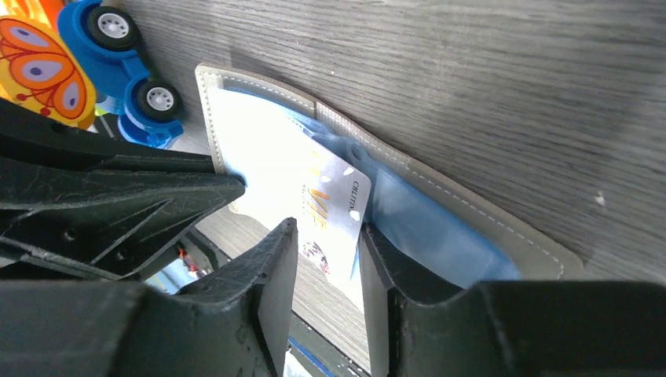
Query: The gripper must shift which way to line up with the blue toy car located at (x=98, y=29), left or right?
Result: left
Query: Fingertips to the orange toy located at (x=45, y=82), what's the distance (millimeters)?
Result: 181
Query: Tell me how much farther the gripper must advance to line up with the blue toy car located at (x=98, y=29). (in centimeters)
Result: 11.4
